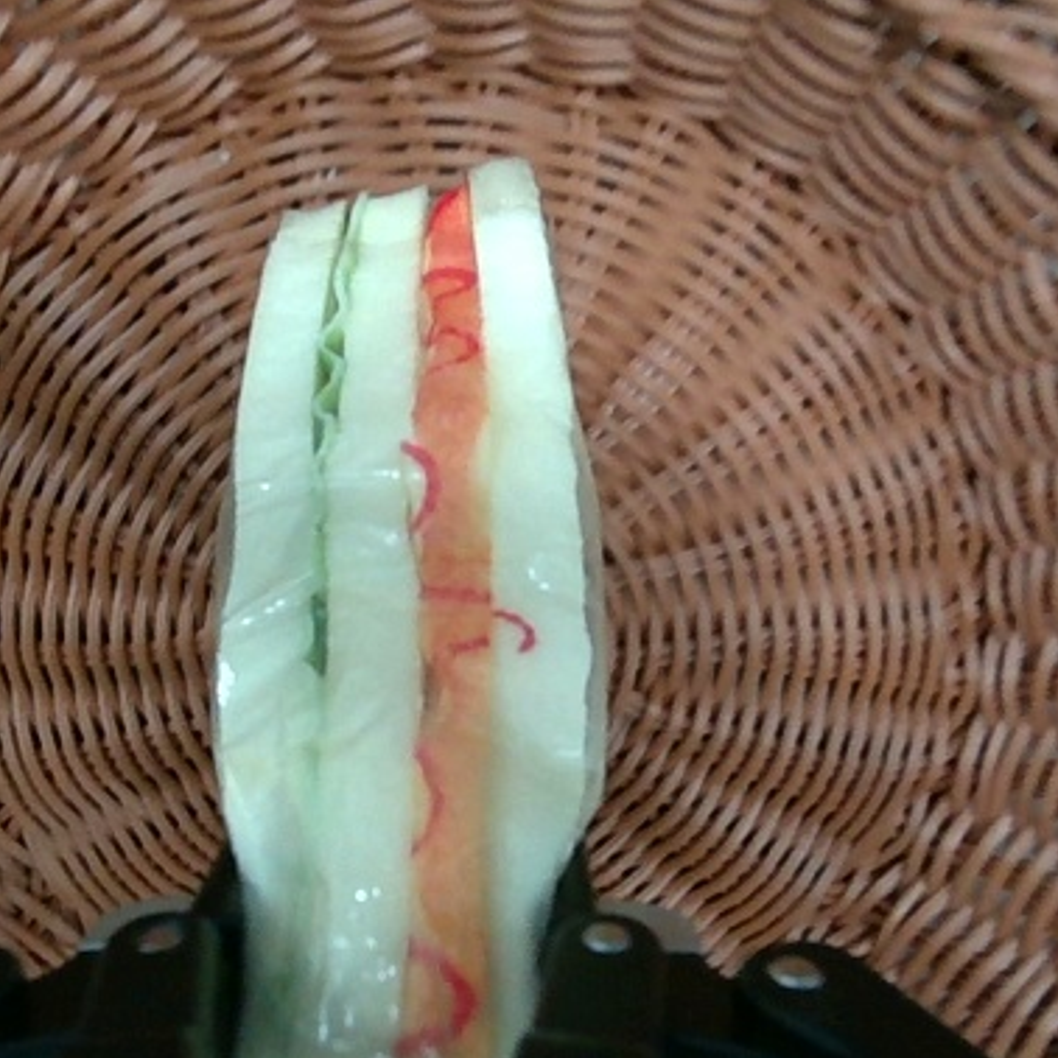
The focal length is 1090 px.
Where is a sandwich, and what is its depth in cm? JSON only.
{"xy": [412, 659], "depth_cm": 13.4}
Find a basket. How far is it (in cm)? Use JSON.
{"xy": [939, 382], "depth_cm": 21.5}
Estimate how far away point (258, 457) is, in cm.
14.4
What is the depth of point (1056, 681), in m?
0.209
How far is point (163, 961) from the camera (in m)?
0.113
